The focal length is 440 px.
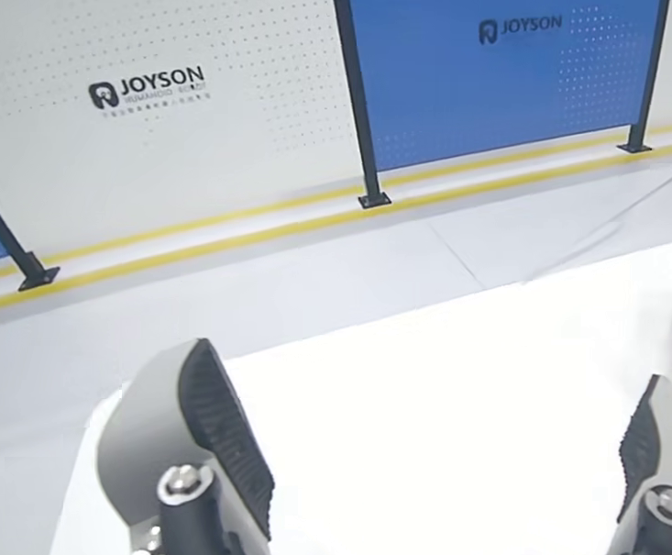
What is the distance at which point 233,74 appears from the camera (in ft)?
6.17

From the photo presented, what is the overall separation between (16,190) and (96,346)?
80.0 cm

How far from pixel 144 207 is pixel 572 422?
2.08m

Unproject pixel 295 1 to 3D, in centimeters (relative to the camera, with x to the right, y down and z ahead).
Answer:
(-13.9, -99.0, 178.6)

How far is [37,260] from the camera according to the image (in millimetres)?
2096

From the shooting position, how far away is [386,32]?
1865 millimetres

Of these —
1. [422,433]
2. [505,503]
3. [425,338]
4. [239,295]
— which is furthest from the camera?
[239,295]

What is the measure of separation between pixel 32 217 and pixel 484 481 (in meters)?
2.23

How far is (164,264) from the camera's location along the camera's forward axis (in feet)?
6.57

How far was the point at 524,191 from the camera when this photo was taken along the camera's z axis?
2.01 meters

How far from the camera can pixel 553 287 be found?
39.3cm

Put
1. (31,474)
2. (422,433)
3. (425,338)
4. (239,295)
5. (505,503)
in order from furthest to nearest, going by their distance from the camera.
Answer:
1. (239,295)
2. (31,474)
3. (425,338)
4. (422,433)
5. (505,503)

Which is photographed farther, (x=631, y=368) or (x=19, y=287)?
(x=19, y=287)

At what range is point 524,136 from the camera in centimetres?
212.7

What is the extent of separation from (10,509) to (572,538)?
4.336 ft

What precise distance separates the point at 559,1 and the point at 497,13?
11.37 inches

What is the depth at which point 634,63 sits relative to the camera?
2.01 metres

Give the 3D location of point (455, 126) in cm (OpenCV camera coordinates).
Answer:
(54.4, -69.2, 206.7)

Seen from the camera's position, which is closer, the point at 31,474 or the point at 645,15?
the point at 31,474

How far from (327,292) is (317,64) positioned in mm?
926

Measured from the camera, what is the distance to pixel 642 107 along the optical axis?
211.8cm

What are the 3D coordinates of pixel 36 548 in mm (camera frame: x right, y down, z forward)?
(-661, 585, 971)

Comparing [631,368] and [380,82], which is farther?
[380,82]
